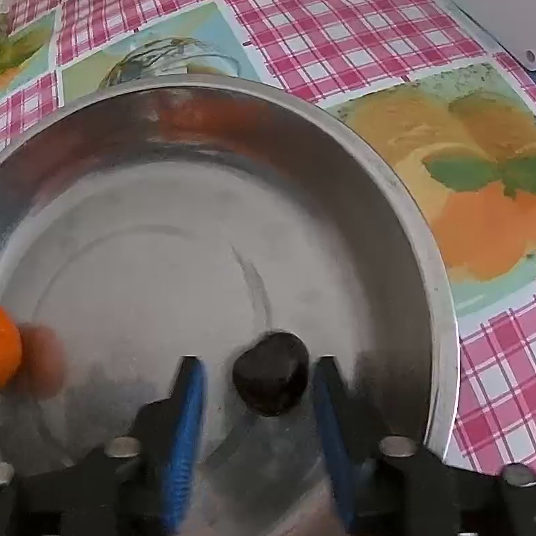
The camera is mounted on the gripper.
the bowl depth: 6.9 inches
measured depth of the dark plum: 5.0 inches
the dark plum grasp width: 1.0 inches
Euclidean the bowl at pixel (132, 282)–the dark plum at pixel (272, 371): 3.2 inches
